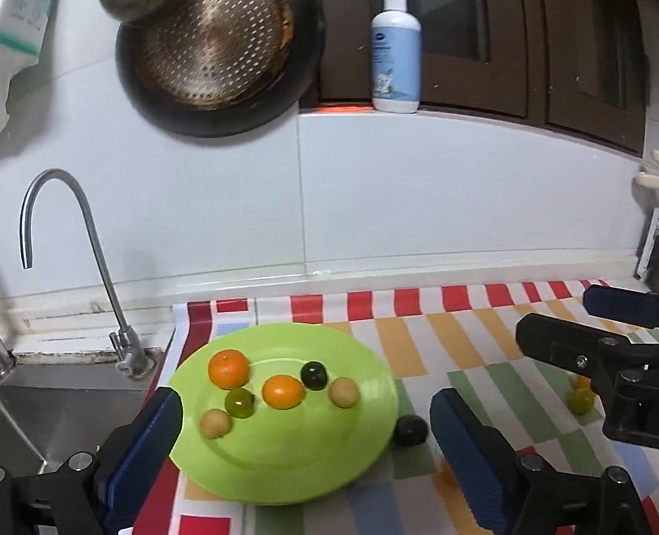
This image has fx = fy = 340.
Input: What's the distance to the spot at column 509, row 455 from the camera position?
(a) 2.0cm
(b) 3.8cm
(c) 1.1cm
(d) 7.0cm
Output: (d)
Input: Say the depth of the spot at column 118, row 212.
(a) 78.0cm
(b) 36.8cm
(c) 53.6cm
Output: (b)
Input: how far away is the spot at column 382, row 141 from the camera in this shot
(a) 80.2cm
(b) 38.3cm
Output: (b)
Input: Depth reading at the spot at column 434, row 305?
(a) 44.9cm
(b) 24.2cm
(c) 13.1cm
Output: (a)
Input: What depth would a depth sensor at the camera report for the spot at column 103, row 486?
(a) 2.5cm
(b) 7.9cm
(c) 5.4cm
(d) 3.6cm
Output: (c)
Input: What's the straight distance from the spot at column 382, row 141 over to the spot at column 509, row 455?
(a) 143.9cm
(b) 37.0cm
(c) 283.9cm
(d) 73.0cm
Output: (b)
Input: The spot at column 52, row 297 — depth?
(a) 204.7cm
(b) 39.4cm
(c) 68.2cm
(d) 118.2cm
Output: (b)
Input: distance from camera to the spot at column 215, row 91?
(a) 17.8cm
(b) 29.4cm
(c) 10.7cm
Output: (b)
